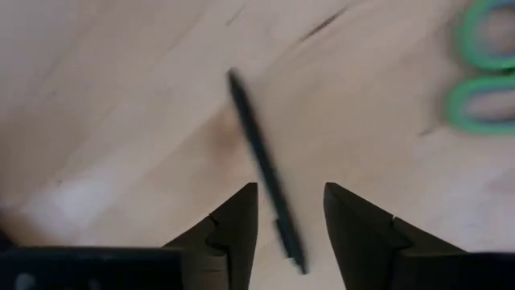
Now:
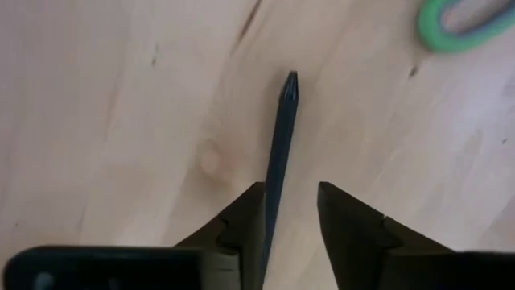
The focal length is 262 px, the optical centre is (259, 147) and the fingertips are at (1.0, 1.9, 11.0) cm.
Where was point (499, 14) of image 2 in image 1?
[512, 120]
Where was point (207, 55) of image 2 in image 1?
[272, 39]
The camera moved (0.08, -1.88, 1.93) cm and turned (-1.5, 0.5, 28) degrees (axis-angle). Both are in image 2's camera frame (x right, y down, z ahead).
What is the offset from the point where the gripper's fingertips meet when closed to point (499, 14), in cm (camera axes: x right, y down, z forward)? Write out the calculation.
Same point in image 1: (512, 120)
Lens distortion: small
With the camera's turn undone = (512, 120) rotated by (1.5, -0.5, -28) degrees = (466, -2)
Parallax in x = 466 - 499 = -33 px
Pixels from centre = 466 - 259 = 207 px
Depth = (focal length * move right - pixels from centre * move ahead) / parallax = (262 * 0.08 - 207 * 1.93) / (-33) = (20.96 - 399.51) / (-33) = -378.55 / (-33) = 11.5 cm
Right of the camera = (x - centre x) * depth / focal length = (499 - 259) * 11.5 / 262 = 10.5 cm
Down from the camera = (y - centre y) * depth / focal length = (14 - 147) * 11.5 / 262 = -5.8 cm
Offset = (right, down, depth) - fingertips = (10.5, -5.8, 11.5) - (1.0, 1.9, 11.0) = (9.5, -7.7, 0.5) cm
Between the fingers? no
